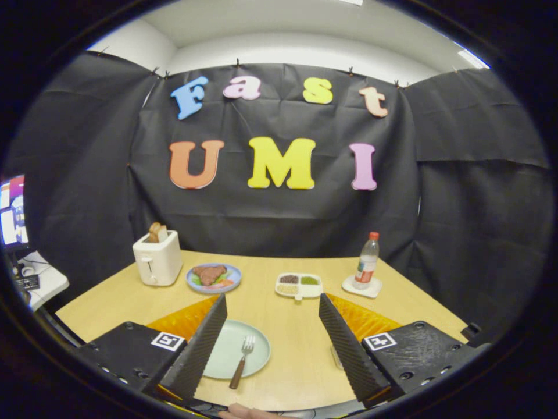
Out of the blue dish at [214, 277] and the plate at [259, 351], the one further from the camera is the blue dish.
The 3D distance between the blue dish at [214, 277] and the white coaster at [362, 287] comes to 514 mm.
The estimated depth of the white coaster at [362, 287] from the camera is 550 mm.
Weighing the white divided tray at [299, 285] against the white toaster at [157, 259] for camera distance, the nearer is the white toaster.
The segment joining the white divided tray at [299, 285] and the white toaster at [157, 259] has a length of 475 mm.
